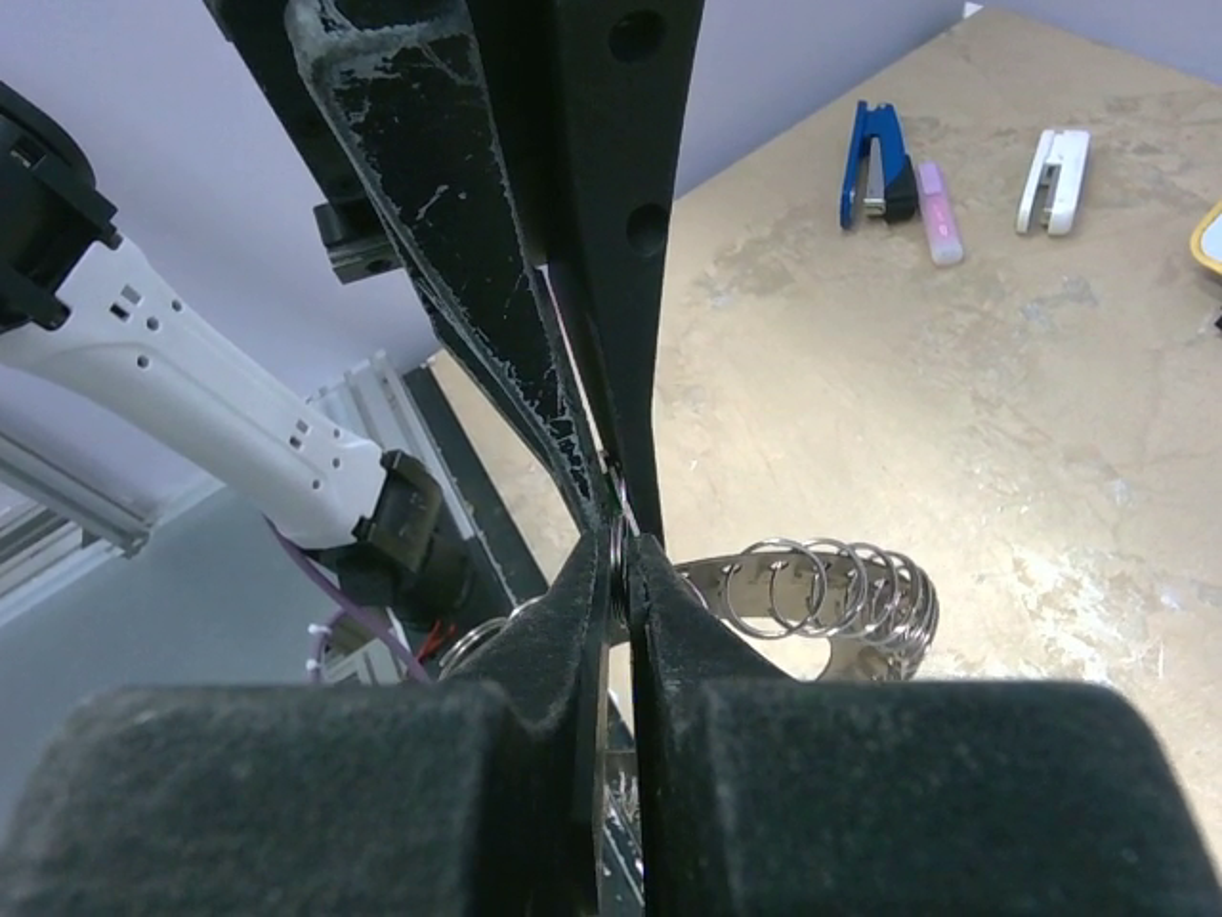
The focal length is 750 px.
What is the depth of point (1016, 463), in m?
0.507
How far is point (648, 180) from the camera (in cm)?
12.1
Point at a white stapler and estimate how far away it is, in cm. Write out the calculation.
Pixel: (1058, 167)
Edges: (1030, 176), (1082, 189)
Apparent size = √((1082 - 1030)² + (189 - 176)²) = 54 px
Actual size ≈ 4.0 cm
Distance from the camera = focal length · actual size / apparent size = 750 · 4.0 / 54 = 55.6 cm
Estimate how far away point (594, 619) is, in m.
0.099
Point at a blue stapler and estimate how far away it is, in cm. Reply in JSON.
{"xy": [875, 142], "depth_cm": 69.4}
